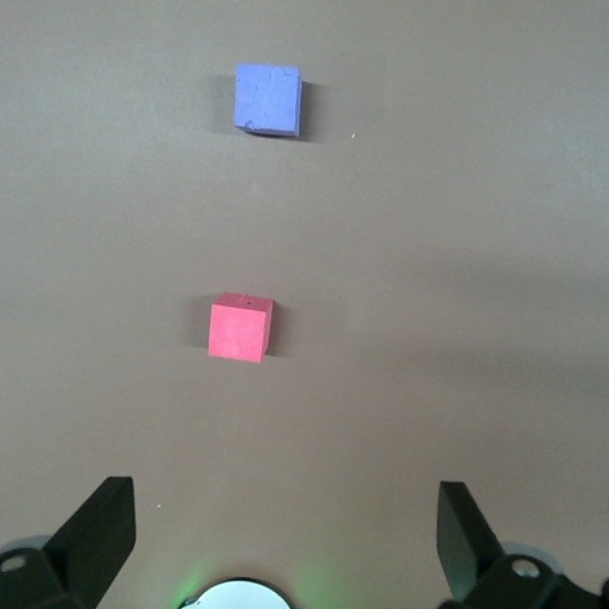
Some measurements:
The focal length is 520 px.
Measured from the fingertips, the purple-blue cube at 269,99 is 0.439 metres away.
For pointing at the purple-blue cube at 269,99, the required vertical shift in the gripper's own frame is up.
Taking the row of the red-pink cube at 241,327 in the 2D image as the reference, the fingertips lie below it.
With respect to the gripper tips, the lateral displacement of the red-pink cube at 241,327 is 0.076 metres left.
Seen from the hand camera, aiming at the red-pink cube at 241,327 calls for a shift up.
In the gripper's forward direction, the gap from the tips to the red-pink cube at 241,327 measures 0.402 metres.
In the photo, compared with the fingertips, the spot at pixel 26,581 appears lower.
